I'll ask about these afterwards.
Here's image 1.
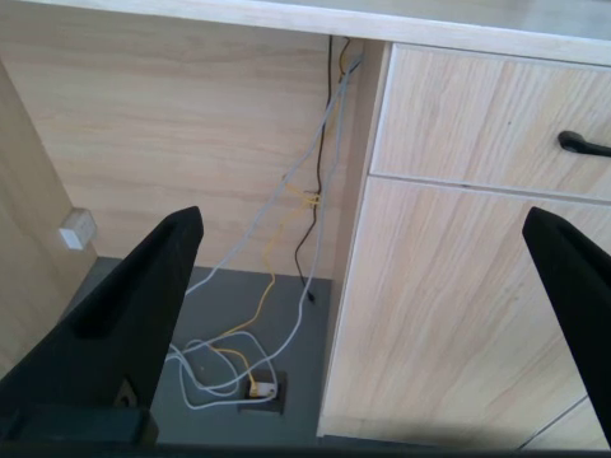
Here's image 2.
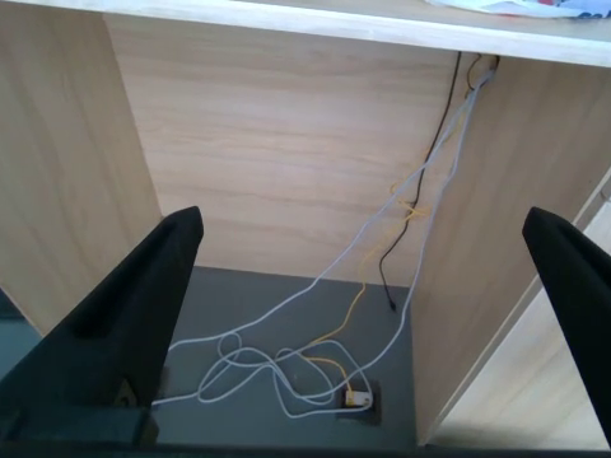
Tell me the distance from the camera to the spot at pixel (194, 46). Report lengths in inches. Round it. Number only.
32
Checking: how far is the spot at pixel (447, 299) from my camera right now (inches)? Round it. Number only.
34
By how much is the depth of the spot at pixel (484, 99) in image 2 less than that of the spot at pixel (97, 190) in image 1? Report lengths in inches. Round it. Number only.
14
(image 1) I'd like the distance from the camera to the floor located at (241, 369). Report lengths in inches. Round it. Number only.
42
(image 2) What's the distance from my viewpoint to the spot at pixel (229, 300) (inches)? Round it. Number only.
48
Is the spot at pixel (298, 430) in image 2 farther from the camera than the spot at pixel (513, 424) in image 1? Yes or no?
yes
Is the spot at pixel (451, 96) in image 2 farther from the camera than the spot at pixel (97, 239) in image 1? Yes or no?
no
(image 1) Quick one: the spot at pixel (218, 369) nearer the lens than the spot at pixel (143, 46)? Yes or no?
no
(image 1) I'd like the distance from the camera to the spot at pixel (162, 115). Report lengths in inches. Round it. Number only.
37
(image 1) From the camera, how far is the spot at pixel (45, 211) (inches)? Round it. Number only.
42
